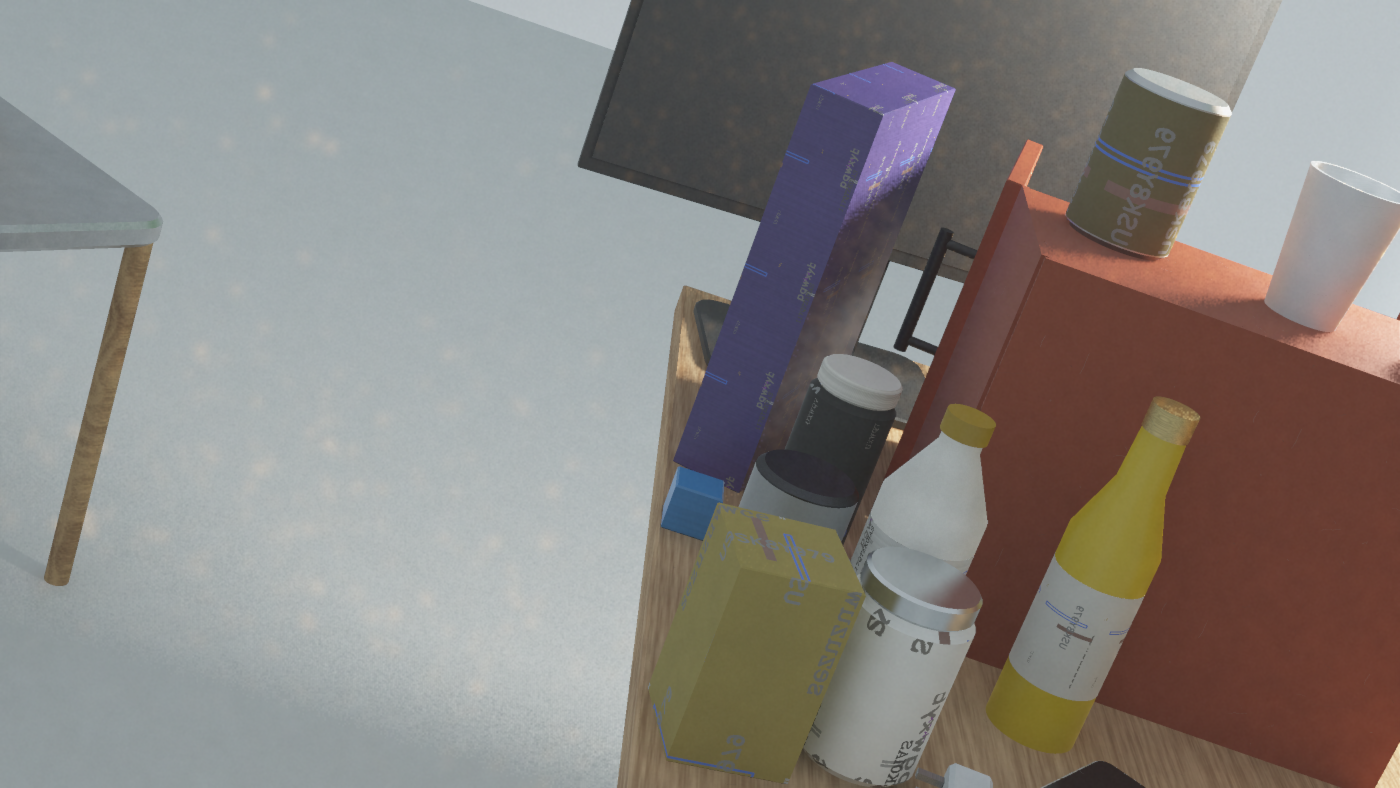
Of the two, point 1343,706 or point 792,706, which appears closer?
point 792,706

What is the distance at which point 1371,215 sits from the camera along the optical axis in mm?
1262

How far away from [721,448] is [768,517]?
1.107 feet

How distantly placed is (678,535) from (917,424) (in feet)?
0.73

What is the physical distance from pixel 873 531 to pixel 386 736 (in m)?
1.18

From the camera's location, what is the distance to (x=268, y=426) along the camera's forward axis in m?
2.83

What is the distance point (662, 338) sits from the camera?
370.3 cm

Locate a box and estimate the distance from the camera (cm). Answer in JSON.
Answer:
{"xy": [813, 261], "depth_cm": 139.0}

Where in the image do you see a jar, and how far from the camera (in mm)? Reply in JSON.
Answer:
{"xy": [894, 668], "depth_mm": 1100}

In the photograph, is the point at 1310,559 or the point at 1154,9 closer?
the point at 1310,559

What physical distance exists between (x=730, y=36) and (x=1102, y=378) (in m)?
0.52

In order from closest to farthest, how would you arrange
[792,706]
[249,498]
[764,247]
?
[792,706] < [764,247] < [249,498]

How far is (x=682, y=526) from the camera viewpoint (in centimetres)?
135.4

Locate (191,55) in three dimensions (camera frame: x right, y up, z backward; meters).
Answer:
(-1.107, 0.737, -4.336)

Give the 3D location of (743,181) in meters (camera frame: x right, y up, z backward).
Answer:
(0.037, 0.178, -1.672)

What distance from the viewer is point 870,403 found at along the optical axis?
4.252ft

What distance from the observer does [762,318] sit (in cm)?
141.4

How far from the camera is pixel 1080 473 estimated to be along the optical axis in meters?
1.28

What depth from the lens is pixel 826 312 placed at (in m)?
1.46
